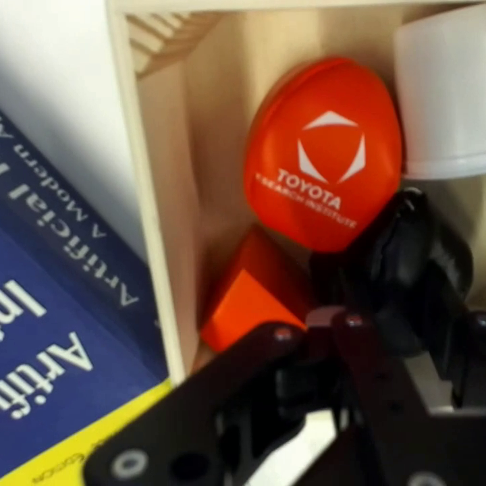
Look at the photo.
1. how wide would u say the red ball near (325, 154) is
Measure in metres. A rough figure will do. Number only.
0.05
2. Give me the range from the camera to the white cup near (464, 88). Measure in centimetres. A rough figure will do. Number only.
15
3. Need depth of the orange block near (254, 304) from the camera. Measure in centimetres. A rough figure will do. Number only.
16
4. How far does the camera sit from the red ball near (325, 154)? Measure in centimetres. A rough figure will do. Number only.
16
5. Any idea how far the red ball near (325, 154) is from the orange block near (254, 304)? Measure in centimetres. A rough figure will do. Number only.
5
